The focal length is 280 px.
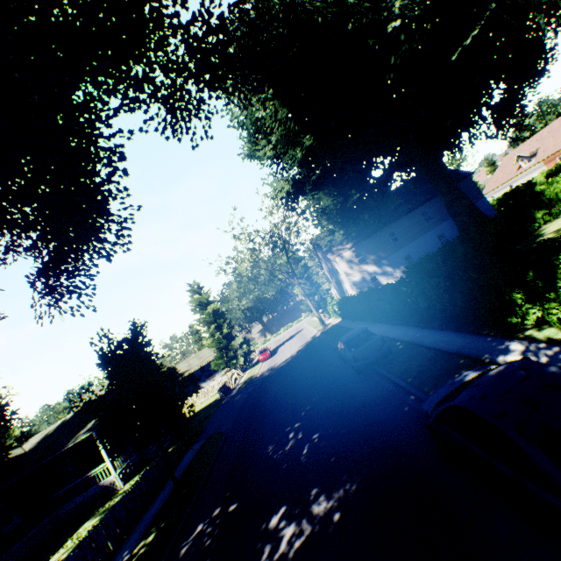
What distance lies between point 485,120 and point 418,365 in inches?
914

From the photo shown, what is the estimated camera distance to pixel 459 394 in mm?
4797

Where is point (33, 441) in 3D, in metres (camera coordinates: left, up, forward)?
(20.95, -13.65, 23.81)

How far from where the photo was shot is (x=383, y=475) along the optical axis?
637 centimetres

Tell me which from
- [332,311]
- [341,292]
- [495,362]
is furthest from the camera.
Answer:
[341,292]

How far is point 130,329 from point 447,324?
1447cm

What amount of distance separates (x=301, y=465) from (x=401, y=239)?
31.8 m

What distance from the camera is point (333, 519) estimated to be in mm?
6012

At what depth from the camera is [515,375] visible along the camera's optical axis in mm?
4258

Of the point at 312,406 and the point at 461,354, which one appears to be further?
the point at 312,406

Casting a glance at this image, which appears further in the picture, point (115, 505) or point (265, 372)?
point (265, 372)

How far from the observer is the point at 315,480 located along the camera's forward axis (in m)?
7.64

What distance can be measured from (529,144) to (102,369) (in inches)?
2765

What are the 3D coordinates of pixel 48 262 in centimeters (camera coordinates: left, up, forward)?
(1293, 100, 1565)

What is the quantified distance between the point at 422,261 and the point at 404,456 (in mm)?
17847

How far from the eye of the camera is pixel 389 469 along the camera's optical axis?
6.43 metres

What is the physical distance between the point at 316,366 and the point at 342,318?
15.2m

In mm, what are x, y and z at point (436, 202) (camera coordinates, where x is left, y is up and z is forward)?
(-19733, 9894, 35375)

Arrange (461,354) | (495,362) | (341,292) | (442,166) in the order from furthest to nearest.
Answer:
1. (341,292)
2. (442,166)
3. (461,354)
4. (495,362)

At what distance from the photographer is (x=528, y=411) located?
140 inches

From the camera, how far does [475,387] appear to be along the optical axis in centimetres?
462

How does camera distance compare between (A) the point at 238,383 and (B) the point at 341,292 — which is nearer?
(A) the point at 238,383

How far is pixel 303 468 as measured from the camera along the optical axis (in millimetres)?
8523
